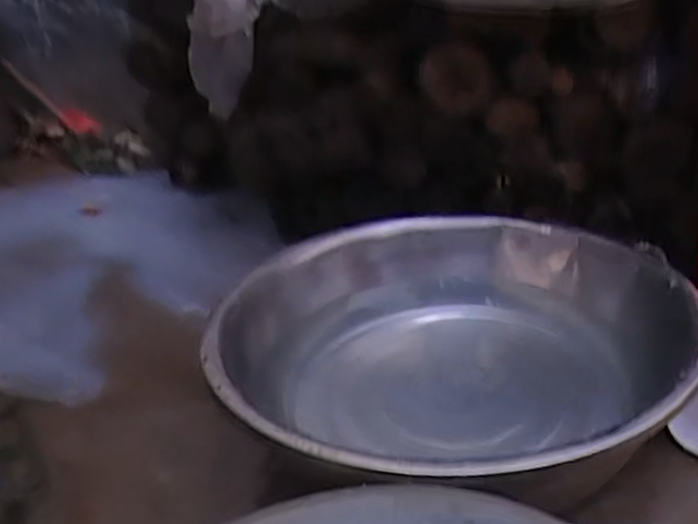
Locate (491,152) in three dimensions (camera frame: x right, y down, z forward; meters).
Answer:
(0.251, -0.188, 1.239)

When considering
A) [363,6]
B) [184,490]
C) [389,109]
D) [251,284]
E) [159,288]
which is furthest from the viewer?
[159,288]

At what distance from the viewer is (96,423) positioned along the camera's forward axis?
1.097m

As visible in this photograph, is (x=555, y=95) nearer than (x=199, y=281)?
Yes

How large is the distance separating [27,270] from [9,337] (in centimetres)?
23.7

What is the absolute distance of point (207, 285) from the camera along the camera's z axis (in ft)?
4.703

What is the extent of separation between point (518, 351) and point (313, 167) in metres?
0.493

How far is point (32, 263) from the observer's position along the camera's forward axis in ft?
4.917

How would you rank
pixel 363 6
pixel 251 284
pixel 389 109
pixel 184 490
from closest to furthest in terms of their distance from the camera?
pixel 184 490, pixel 251 284, pixel 363 6, pixel 389 109

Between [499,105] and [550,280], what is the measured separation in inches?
11.71

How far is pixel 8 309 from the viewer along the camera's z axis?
135.6cm

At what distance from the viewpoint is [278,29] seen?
1.205m

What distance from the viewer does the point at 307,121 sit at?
1204 mm

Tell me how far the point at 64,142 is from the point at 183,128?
39.0 centimetres

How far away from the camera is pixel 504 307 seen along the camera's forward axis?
1.091m

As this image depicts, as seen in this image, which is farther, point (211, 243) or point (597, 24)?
point (211, 243)

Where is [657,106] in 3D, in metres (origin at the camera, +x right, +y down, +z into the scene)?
(0.506, -0.255, 1.135)

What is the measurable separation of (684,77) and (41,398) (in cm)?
112.0

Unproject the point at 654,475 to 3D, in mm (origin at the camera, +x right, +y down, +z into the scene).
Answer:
(390, 272, 840)

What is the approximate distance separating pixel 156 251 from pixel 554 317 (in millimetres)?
865

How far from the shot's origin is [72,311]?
1318mm

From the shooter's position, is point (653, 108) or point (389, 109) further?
point (389, 109)

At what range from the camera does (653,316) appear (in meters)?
0.950
